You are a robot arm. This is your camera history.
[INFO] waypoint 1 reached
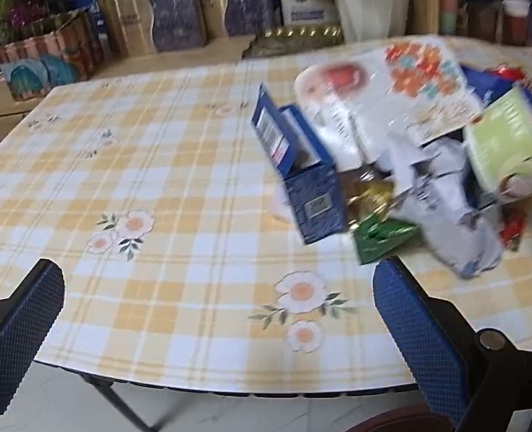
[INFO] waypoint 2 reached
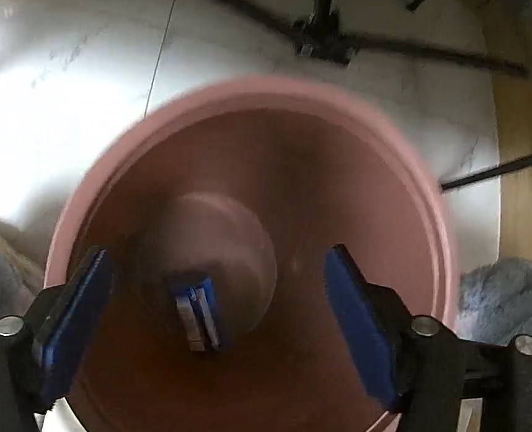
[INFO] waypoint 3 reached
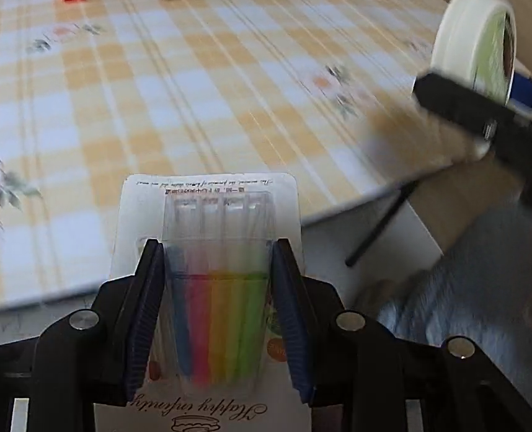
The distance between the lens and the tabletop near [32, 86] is 22 cm.
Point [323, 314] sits 8 cm from the camera.
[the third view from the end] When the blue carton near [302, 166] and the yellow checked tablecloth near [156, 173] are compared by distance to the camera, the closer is the blue carton.
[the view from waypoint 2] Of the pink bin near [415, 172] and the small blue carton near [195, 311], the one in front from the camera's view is the pink bin.
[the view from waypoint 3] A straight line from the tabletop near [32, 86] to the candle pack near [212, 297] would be 21 cm long.
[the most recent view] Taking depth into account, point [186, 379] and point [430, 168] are 24 cm apart.
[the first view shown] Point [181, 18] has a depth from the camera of 76 cm.
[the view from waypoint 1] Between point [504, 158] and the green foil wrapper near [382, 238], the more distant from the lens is the green foil wrapper near [382, 238].
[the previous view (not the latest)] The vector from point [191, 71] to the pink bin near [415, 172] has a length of 41 cm.
